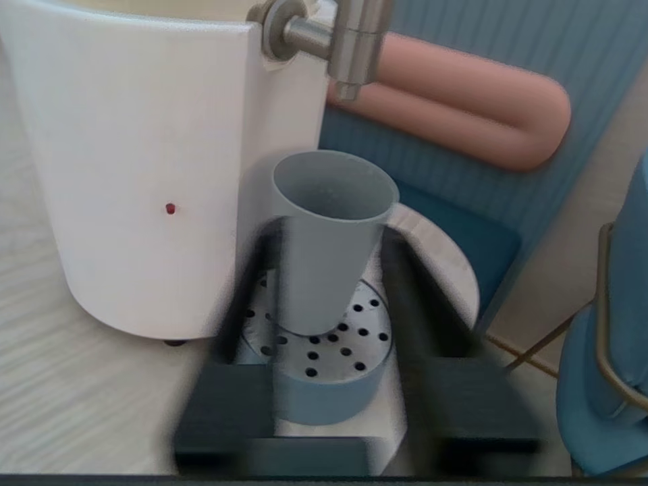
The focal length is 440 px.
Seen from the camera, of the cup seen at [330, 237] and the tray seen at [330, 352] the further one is the tray.
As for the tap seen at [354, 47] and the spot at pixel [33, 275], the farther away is the spot at pixel [33, 275].
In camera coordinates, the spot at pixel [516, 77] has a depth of 39.3 inches.
